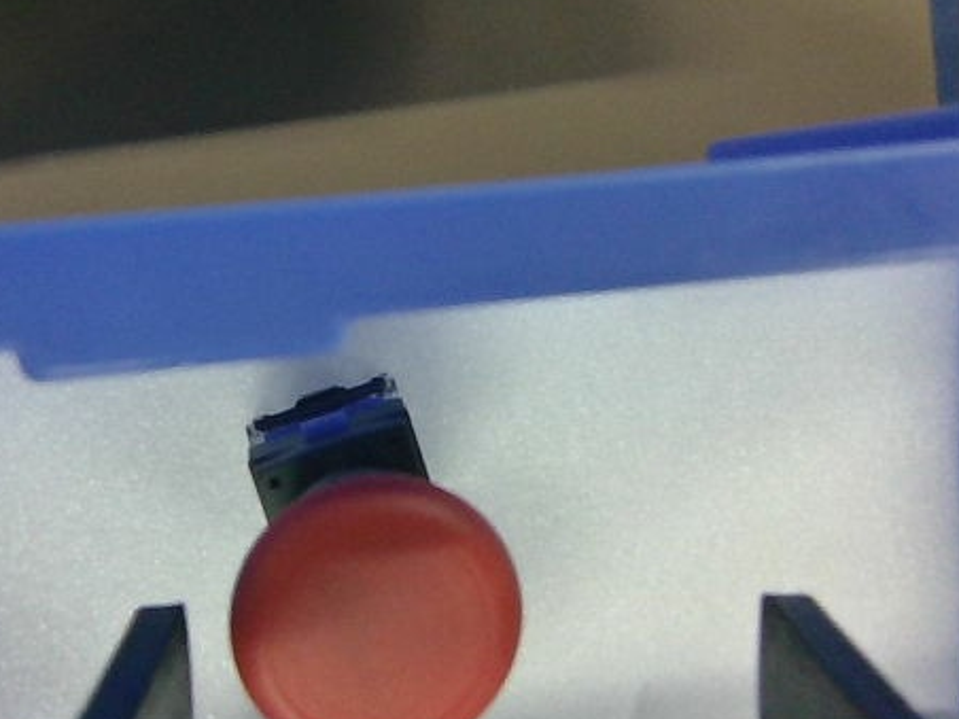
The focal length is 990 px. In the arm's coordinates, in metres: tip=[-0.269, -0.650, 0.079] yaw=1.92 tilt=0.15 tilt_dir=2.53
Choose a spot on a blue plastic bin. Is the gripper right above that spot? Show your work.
Blue plastic bin: at (253, 281)
Going straight down, the gripper lands at: (469, 626)
Gap right in the picture ≈ -0.032 m
Gap up in the picture ≈ 0.059 m
Picture right, in the arm's axes = (cos(yaw), sin(yaw)) = (cos(1.92), sin(1.92)) = (-0.342, 0.940)
Picture up, in the arm's axes = (-sin(yaw), cos(yaw)) = (-0.940, -0.342)
Move = gap right · picture right + gap up · picture up = -0.032 · (-0.342, 0.940) + 0.059 · (-0.940, -0.342) = (-0.045, -0.050) m
Target = tip + move = (-0.269, -0.650) + (-0.045, -0.050) = (-0.314, -0.700) m
Length of the move = √((-0.045)² + (-0.050)²) = 0.067 m
Lined up (within 0.02 m)? 0.067 ≥ 0.02, so no
